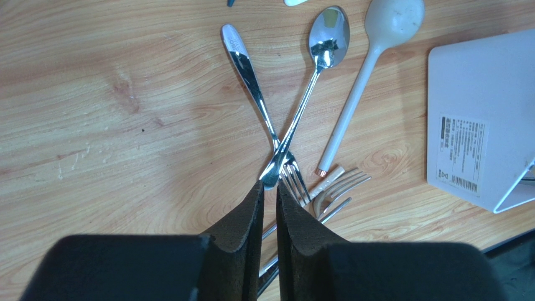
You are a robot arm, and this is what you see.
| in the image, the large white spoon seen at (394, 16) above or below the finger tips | Above |
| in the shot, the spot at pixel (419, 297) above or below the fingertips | Below |
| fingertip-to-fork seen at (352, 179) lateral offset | 8.1cm right |
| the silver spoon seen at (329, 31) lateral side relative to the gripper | Right |
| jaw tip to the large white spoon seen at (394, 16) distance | 17.6cm |
